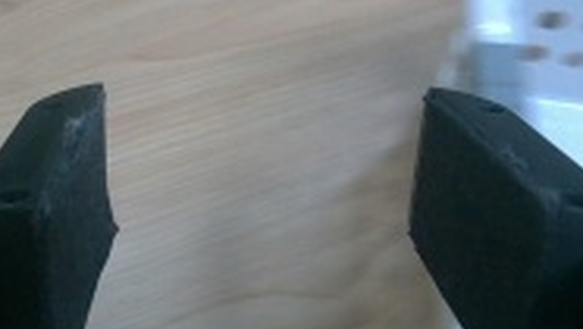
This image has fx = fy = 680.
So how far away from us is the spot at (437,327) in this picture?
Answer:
It's roughly 0.210 meters from the lens.
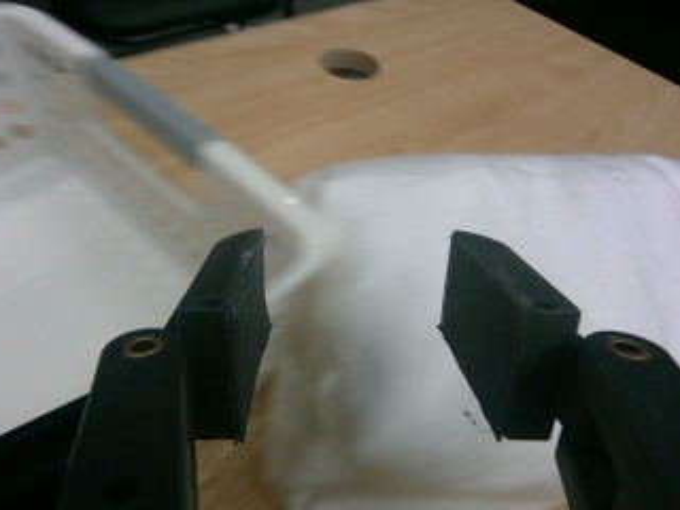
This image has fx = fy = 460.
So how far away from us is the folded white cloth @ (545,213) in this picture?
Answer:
It's roughly 0.195 meters from the lens.
